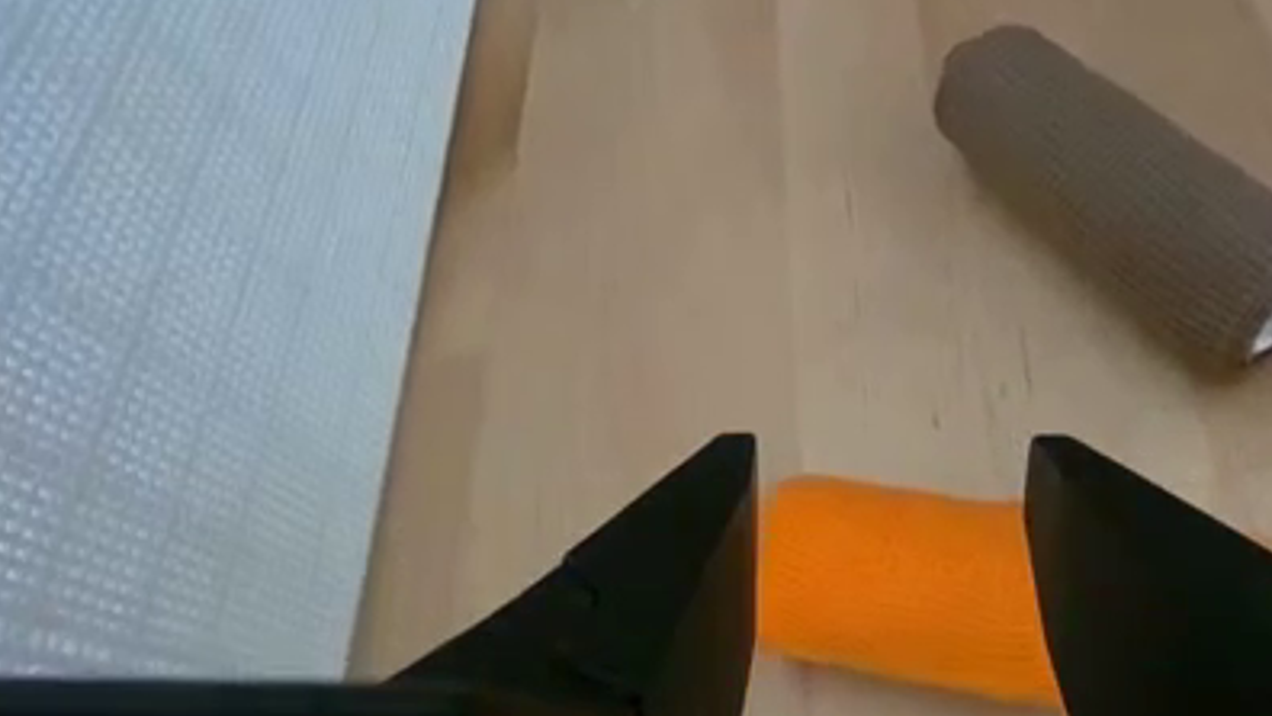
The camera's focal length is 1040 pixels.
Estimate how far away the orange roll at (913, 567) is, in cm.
20.8
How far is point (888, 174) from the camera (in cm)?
31.9
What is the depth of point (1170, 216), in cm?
24.0
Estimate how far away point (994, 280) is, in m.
0.287
